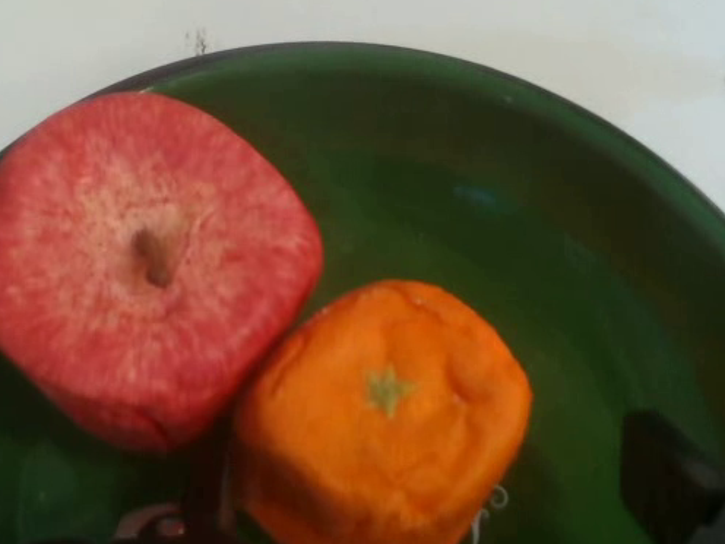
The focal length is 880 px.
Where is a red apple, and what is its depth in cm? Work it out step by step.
Position in the image: (142, 287)
Edge pixels: (7, 153), (256, 361)
Size in the image = √((256 − 7)² + (361 − 153)²) = 324 px
Real size ≈ 6.5 cm
Distance from the camera = focal length × real size / size in the image = 880 × 6.5 / 324 = 17.7 cm
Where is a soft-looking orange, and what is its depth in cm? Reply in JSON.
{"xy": [383, 423], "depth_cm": 16.8}
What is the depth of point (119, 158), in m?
0.178
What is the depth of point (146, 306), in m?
0.168
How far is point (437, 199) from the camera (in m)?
0.236
